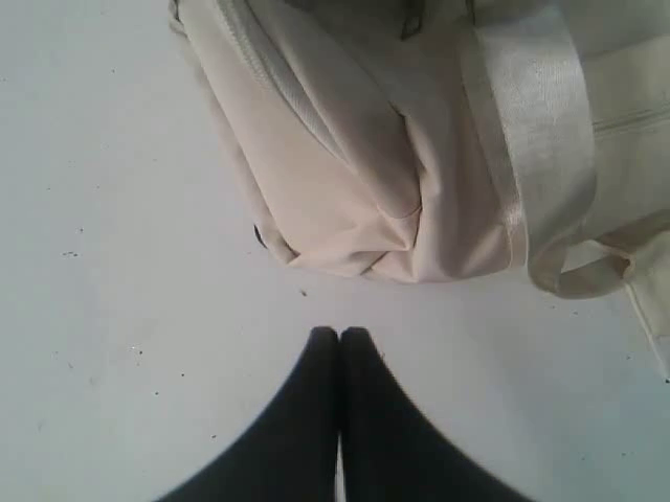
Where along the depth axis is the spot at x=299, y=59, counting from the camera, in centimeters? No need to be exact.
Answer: The spot at x=299, y=59 sits about 19 cm away.
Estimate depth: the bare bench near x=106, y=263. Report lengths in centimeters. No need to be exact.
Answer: The depth is 33 cm.
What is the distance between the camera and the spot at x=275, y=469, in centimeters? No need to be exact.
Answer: Estimated at 7 cm.
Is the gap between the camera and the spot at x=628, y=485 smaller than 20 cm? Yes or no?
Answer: No
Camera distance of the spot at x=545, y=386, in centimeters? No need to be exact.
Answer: About 30 cm from the camera.
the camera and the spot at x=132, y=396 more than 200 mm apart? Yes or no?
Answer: Yes
